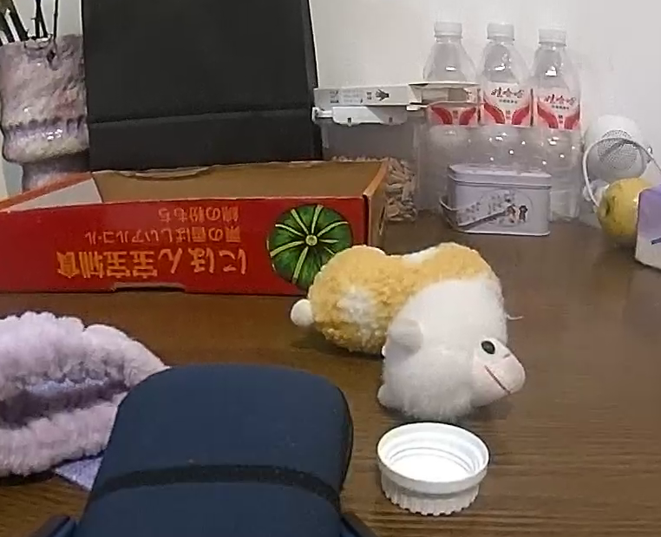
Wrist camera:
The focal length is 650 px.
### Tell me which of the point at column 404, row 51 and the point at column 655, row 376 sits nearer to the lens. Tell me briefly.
the point at column 655, row 376

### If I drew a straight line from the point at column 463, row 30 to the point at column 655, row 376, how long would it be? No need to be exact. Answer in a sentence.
They're about 536 mm apart.

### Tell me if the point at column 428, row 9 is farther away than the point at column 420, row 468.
Yes

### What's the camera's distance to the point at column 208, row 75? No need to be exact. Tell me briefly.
Looks like 673 mm.

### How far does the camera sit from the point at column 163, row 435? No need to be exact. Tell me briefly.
142 mm.

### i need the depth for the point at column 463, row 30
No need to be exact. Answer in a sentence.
The depth is 741 mm.

